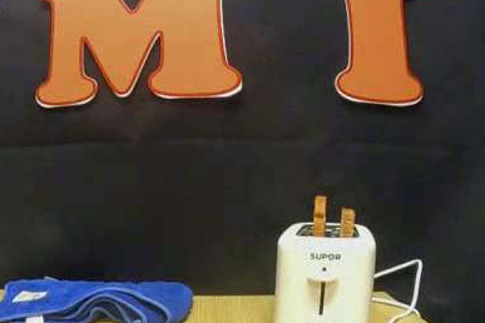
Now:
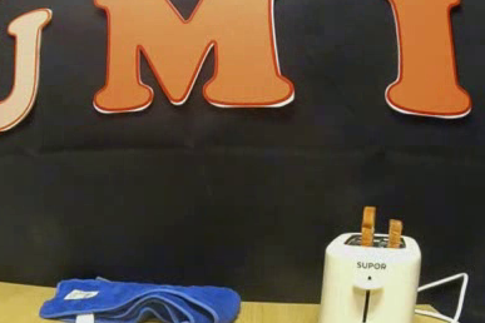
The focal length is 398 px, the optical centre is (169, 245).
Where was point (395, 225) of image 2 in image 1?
[347, 214]
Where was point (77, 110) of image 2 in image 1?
[19, 106]
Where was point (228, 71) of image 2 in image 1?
[174, 62]
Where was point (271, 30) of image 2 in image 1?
[219, 20]
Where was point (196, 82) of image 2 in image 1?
[141, 73]
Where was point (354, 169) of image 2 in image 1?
[303, 158]
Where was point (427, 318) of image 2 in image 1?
[384, 306]
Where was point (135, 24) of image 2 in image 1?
[80, 16]
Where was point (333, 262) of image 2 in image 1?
[286, 254]
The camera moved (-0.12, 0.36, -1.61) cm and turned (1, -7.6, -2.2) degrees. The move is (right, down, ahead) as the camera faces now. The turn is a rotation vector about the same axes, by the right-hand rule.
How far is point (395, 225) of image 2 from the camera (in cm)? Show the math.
In image 1: (347, 214)
Lens distortion: too large to triangulate
Estimated depth ≈ 42.8 cm
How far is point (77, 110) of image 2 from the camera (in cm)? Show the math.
In image 1: (19, 106)
Lens distortion: too large to triangulate
Estimated depth ≈ 69.5 cm
